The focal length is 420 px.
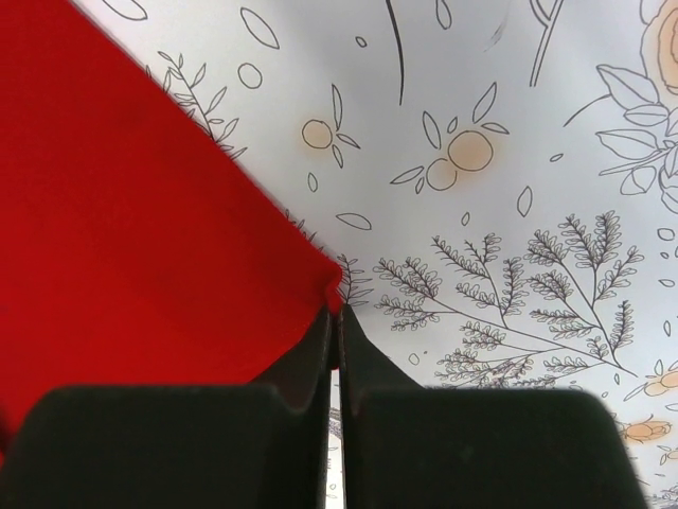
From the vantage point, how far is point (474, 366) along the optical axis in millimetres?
169

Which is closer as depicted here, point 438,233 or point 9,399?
point 438,233

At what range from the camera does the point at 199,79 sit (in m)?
0.106

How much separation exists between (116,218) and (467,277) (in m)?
0.115

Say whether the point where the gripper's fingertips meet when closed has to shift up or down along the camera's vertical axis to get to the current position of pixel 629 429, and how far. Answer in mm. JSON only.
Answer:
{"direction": "down", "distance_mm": 60}

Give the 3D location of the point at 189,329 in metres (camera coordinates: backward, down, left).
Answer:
(-0.154, 0.026, 0.056)

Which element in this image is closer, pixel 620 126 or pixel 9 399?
pixel 620 126

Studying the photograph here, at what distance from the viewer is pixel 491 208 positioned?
12.5cm

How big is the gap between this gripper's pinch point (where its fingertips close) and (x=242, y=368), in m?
0.048

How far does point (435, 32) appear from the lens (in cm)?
9.7

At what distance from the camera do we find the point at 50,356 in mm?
166

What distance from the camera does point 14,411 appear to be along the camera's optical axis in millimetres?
185

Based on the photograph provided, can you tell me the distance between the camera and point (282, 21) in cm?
9.7

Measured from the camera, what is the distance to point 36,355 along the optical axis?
0.165 m

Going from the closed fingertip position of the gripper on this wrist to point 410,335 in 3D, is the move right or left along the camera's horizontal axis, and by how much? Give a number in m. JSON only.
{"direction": "right", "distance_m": 0.029}

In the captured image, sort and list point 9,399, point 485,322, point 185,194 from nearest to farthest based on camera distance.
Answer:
point 185,194, point 485,322, point 9,399

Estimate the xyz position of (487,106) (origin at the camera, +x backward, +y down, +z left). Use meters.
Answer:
(-0.107, -0.039, -0.038)

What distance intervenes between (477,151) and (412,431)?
0.099 metres

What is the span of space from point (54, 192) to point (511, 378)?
179 millimetres

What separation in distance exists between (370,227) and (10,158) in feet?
0.349

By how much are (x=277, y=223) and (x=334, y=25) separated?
0.058 m

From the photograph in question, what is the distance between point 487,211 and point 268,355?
0.316 feet

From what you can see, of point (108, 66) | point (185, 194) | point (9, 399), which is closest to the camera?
point (108, 66)

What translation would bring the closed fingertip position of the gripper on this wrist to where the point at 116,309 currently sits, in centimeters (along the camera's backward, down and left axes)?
(-0.1, -0.1, 8.0)

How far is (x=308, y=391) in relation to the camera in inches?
2.92

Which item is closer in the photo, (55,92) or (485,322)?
(55,92)

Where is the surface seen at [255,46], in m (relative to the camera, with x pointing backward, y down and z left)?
(-0.101, -0.052, 0.020)
